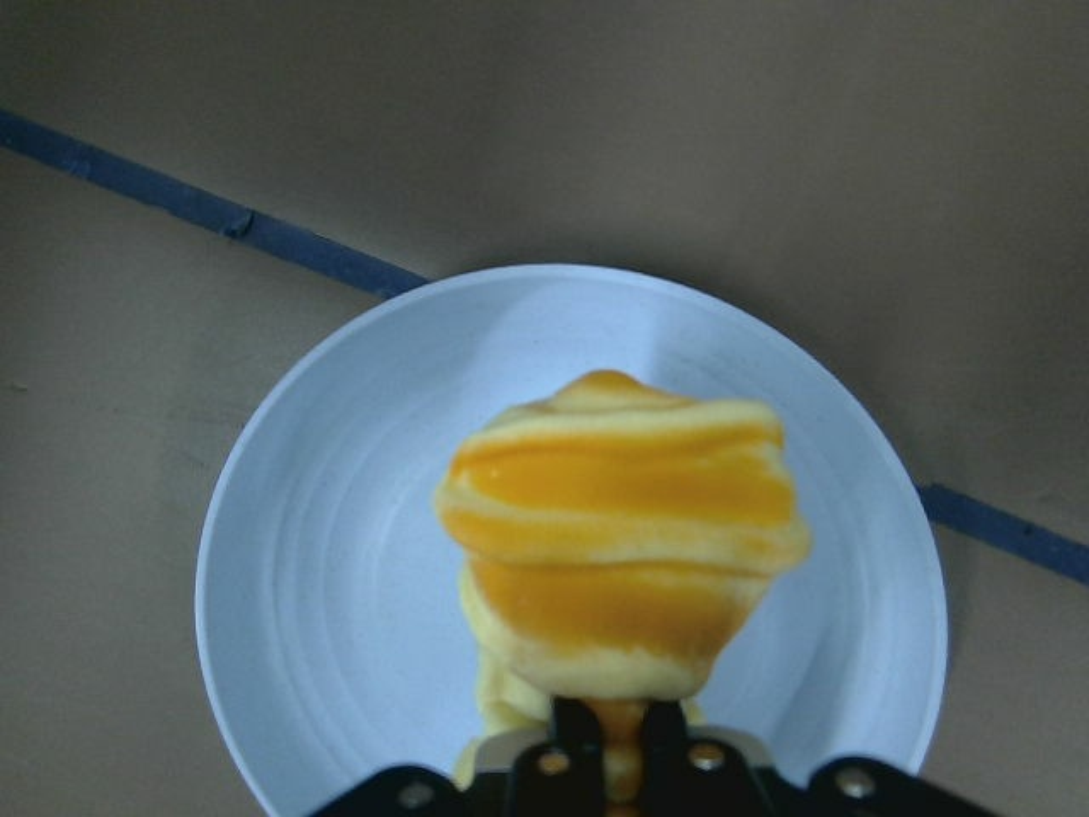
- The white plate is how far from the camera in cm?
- 23.7 cm.
